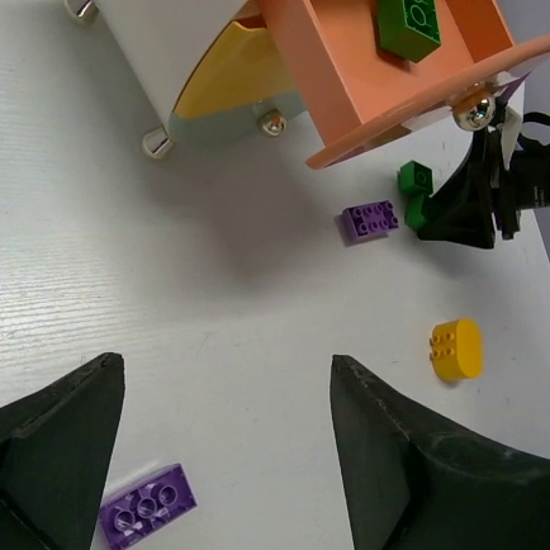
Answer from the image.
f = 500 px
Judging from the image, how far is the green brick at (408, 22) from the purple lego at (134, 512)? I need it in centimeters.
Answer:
Roughly 34.8 cm.
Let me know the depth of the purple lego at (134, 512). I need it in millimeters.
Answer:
Roughly 323 mm.
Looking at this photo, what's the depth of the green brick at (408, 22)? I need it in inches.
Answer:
Roughly 11.5 in.
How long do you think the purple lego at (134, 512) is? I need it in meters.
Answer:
Roughly 0.061 m.
